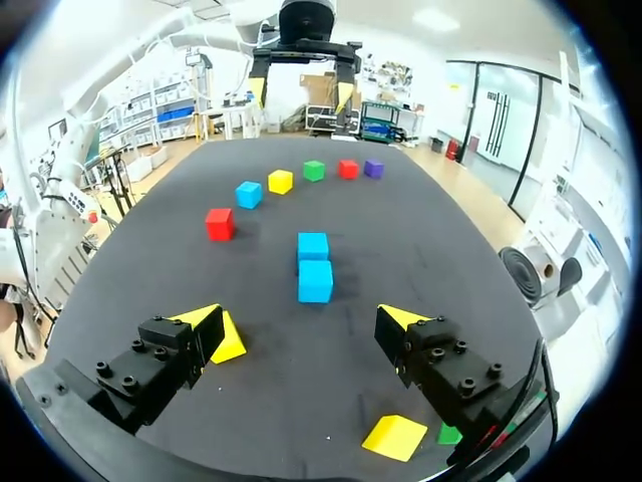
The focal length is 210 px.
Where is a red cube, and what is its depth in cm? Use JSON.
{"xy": [219, 221], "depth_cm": 24.3}
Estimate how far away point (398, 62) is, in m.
3.137
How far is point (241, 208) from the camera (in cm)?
32.0
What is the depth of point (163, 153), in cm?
262.1
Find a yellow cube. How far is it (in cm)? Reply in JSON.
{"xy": [282, 180], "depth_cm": 34.2}
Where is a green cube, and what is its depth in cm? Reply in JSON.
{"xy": [313, 168], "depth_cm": 38.6}
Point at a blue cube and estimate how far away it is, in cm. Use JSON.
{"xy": [315, 278], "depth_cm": 18.5}
